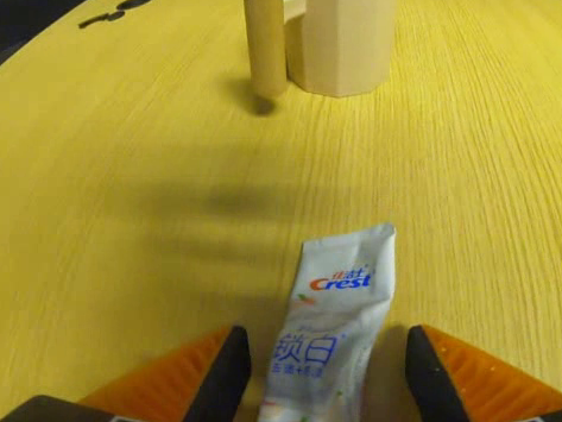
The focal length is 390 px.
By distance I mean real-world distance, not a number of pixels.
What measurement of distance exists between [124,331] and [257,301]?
0.222ft

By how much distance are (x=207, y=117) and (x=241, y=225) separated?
101 millimetres

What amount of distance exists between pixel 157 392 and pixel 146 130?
200 millimetres

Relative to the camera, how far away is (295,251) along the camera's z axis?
181 millimetres

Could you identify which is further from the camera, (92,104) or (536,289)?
(92,104)

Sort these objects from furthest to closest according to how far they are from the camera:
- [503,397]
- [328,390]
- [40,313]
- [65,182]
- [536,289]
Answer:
[65,182] → [40,313] → [536,289] → [328,390] → [503,397]

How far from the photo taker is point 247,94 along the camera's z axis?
25.9 cm

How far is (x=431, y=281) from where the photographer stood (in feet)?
0.534

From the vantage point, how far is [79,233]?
200 mm

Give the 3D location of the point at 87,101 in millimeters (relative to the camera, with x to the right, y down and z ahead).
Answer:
(-167, -99, 281)

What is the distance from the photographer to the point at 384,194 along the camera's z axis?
19.5 centimetres

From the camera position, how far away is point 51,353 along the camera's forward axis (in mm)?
157

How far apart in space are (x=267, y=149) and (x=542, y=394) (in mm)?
196

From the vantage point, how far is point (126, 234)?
19.7 centimetres

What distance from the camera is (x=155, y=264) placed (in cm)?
18.4

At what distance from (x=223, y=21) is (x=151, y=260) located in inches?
11.36

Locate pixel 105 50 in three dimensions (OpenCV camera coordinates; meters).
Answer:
(-0.191, -0.183, 0.336)

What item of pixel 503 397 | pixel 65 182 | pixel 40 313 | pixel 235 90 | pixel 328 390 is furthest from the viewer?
pixel 235 90

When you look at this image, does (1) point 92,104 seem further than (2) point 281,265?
Yes

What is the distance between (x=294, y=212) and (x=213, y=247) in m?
0.046

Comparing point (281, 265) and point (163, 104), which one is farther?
point (163, 104)

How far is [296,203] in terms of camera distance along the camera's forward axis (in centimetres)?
19.8

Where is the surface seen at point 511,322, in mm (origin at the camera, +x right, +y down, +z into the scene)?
(102, 61, 143)
